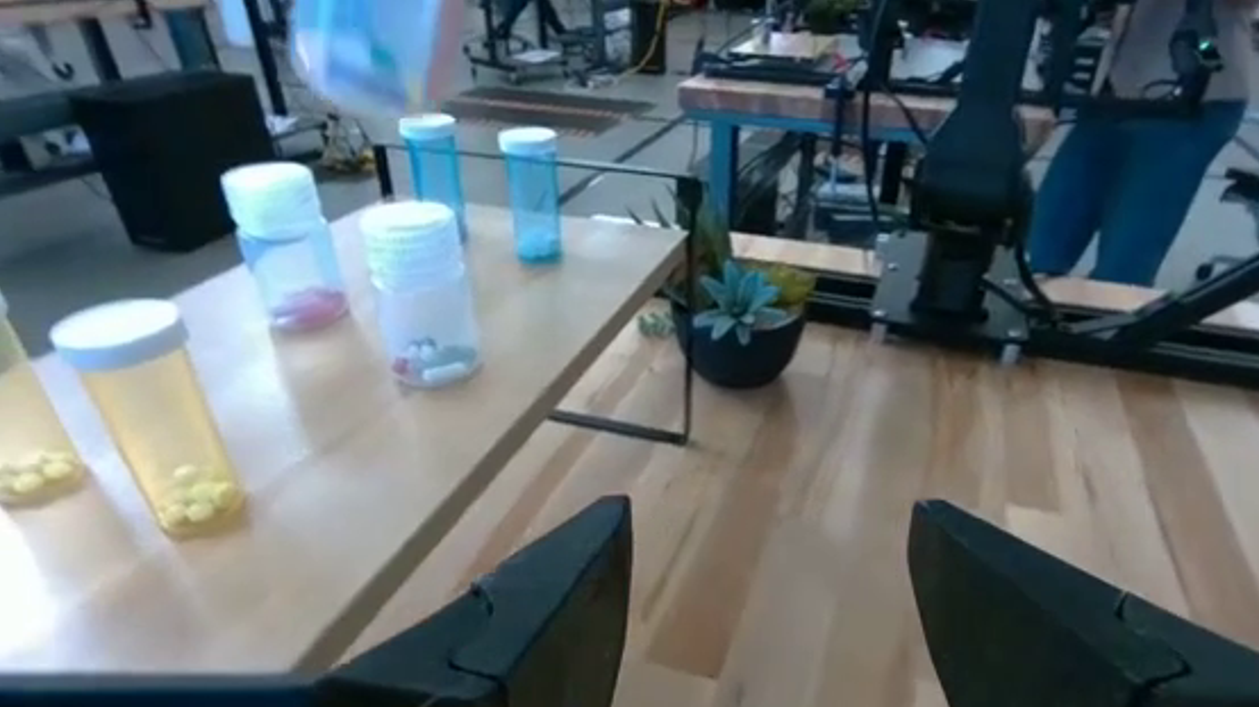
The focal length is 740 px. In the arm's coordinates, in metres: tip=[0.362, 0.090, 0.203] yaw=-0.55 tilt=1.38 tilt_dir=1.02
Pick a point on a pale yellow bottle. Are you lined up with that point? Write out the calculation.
Pale yellow bottle: at (119, 342)
Where the gripper would land, going straight down: below the image
Gap right in the image ≈ -0.156 m
Gap up in the image ≈ 0.075 m
Image right, in the arm's axes = (cos(yaw), sin(yaw)) = (cos(-0.55), sin(-0.55)) = (0.853, -0.523)
Image up, in the arm's axes = (-sin(yaw), cos(yaw)) = (0.523, 0.853)
Move = gap right × image right + gap up × image up = -0.156 × (0.853, -0.523) + 0.075 × (0.523, 0.853) = (-0.094, 0.146) m
Goal = tip + move = (0.362, 0.090) + (-0.094, 0.146) = (0.268, 0.236) m
Distance to move = √((-0.094)² + 0.146²) = 0.174 m
Lined up (within 0.02 m)? 0.174 ≥ 0.02, so no
